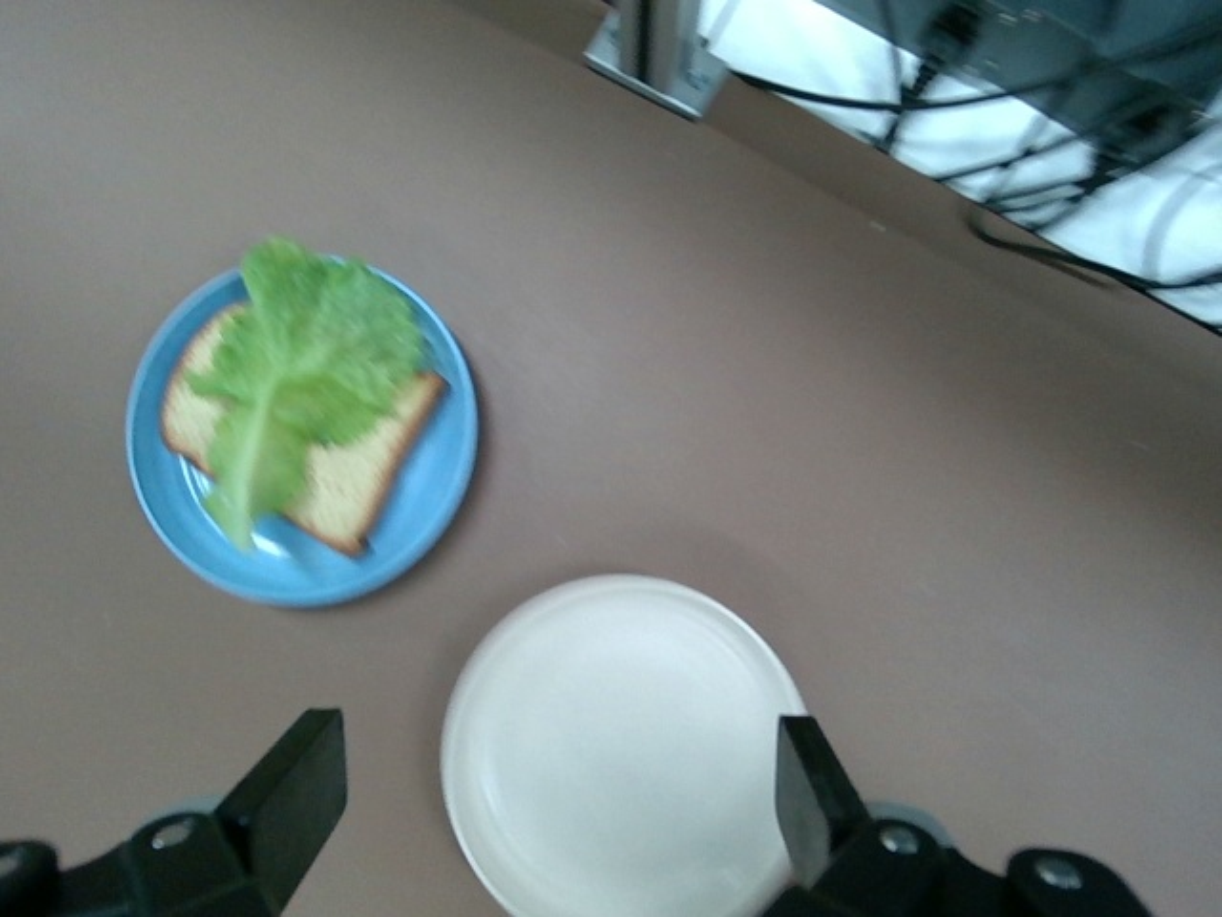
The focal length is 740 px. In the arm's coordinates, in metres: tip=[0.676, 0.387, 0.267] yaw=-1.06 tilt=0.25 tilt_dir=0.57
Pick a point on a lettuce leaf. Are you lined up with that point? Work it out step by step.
Lettuce leaf: at (312, 363)
Spot straight below the gripper: (600, 627)
Gap right in the picture ≈ -0.150 m
Gap up in the picture ≈ 0.142 m
Picture right, in the arm's axes = (cos(yaw), sin(yaw)) = (cos(-1.06), sin(-1.06)) = (0.489, -0.872)
Picture up, in the arm's axes = (-sin(yaw), cos(yaw)) = (0.872, 0.489)
Move = gap right × picture right + gap up × picture up = -0.150 × (0.489, -0.872) + 0.142 × (0.872, 0.489) = (0.050, 0.200) m
Target = tip + move = (0.676, 0.387) + (0.050, 0.200) = (0.726, 0.587) m
Length of the move = √(0.050² + 0.200²) = 0.206 m
Lined up (within 0.02 m)? 0.206 ≥ 0.02, so no
